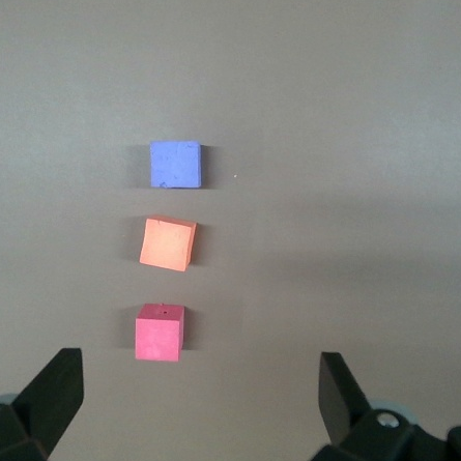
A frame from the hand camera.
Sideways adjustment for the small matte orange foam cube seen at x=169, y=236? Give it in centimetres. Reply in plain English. Centering the tool tip on the small matte orange foam cube seen at x=169, y=236 calls for a sideways translation of 6.6 cm left.
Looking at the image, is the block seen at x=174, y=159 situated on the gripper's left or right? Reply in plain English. Relative to the end effector, the block seen at x=174, y=159 falls on the left.
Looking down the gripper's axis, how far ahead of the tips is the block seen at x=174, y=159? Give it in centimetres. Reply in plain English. The forward distance from the fingertips along the tool axis to the block seen at x=174, y=159 is 35.9 cm.
